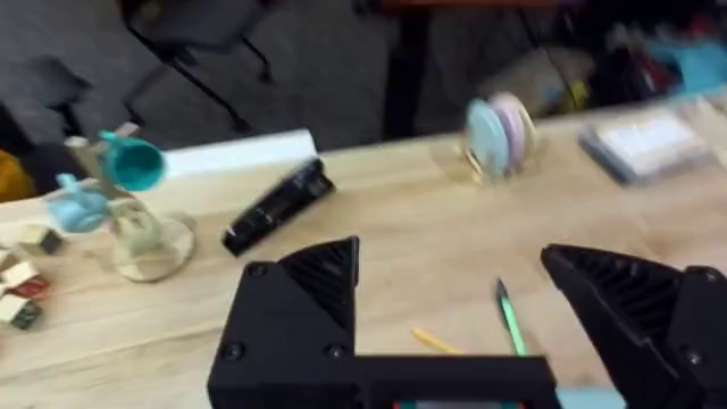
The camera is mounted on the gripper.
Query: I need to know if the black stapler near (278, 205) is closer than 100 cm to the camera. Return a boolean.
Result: True
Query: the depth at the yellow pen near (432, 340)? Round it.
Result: 49 cm.
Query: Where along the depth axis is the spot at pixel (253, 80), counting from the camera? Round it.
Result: 219 cm.
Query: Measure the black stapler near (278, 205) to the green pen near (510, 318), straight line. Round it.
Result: 34 cm.
